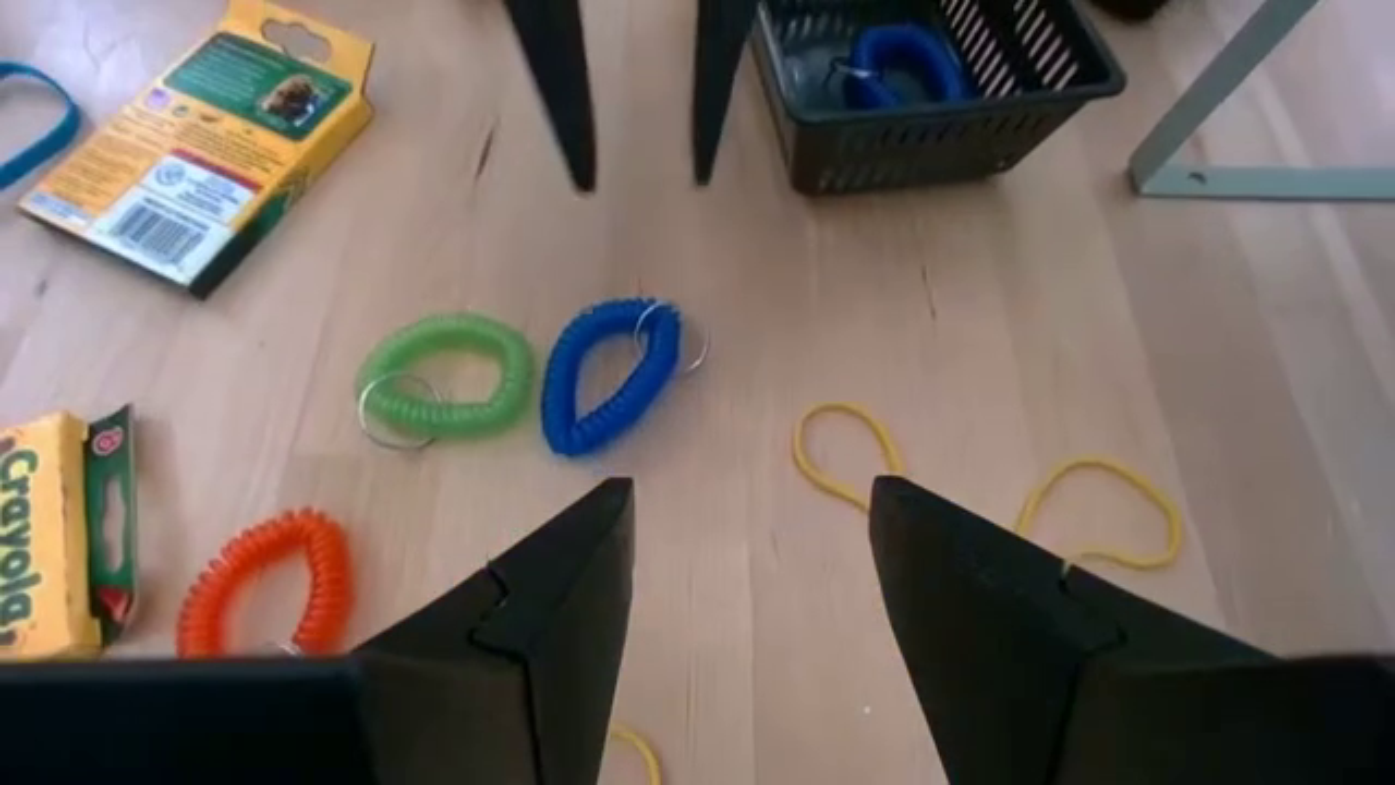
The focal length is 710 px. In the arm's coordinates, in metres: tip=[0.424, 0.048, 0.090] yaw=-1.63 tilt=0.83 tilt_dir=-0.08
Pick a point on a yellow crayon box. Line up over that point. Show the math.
Yellow crayon box: pixel (197, 166)
Spot straight below the gripper: (721, 617)
Error right in the picture ≈ -0.184 m
Error up in the picture ≈ 0.146 m
Picture right, in the arm's axes = (cos(yaw), sin(yaw)) = (cos(-1.63), sin(-1.63)) = (-0.059, -0.998)
Picture up, in the arm's axes = (-sin(yaw), cos(yaw)) = (0.998, -0.059)
Move = error right * picture right + error up * picture up = -0.184 * (-0.059, -0.998) + 0.146 * (0.998, -0.059) = (0.157, 0.175) m
Target = tip + move = (0.424, 0.048) + (0.157, 0.175) = (0.581, 0.223) m
Distance to move = sqrt(0.157^2 + 0.175^2) = 0.235 m
Lined up to begin with (within 0.02 m)? 0.235 >= 0.02, so no
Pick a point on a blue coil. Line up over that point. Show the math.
Blue coil: pixel (607, 319)
Spot straight below the gripper: (721, 617)
Error right in the picture ≈ -0.038 m
Error up in the picture ≈ 0.092 m
Picture right, in the arm's axes = (cos(yaw), sin(yaw)) = (cos(-1.63), sin(-1.63)) = (-0.059, -0.998)
Picture up, in the arm's axes = (-sin(yaw), cos(yaw)) = (0.998, -0.059)
Move = error right * picture right + error up * picture up = -0.038 * (-0.059, -0.998) + 0.092 * (0.998, -0.059) = (0.094, 0.032) m
Target = tip + move = (0.424, 0.048) + (0.094, 0.032) = (0.518, 0.080) m
Distance to move = sqrt(0.094^2 + 0.032^2) = 0.099 m
Lined up to begin with (within 0.02 m)? 0.099 >= 0.02, so no
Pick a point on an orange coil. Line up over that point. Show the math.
Orange coil: pixel (301, 530)
Spot straight below the gripper: (721, 617)
Error right in the picture ≈ -0.119 m
Error up in the picture ≈ 0.020 m
Picture right, in the arm's axes = (cos(yaw), sin(yaw)) = (cos(-1.63), sin(-1.63)) = (-0.059, -0.998)
Picture up, in the arm's axes = (-sin(yaw), cos(yaw)) = (0.998, -0.059)
Move = error right * picture right + error up * picture up = -0.119 * (-0.059, -0.998) + 0.020 * (0.998, -0.059) = (0.027, 0.118) m
Target = tip + move = (0.424, 0.048) + (0.027, 0.118) = (0.451, 0.166) m
Distance to move = sqrt(0.027^2 + 0.118^2) = 0.121 m
Lined up to begin with (within 0.02 m)? 0.121 >= 0.02, so no
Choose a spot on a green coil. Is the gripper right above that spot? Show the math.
Green coil: pixel (419, 415)
Spot straight below the gripper: (721, 617)
Error right in the picture ≈ -0.094 m
Error up in the picture ≈ 0.058 m
Picture right, in the arm's axes = (cos(yaw), sin(yaw)) = (cos(-1.63), sin(-1.63)) = (-0.059, -0.998)
Picture up, in the arm's axes = (-sin(yaw), cos(yaw)) = (0.998, -0.059)
Move = error right * picture right + error up * picture up = -0.094 * (-0.059, -0.998) + 0.058 * (0.998, -0.059) = (0.063, 0.090) m
Target = tip + move = (0.424, 0.048) + (0.063, 0.090) = (0.487, 0.138) m
Distance to move = sqrt(0.063^2 + 0.090^2) = 0.110 m
Lined up (within 0.02 m)? 0.110 >= 0.02, so no
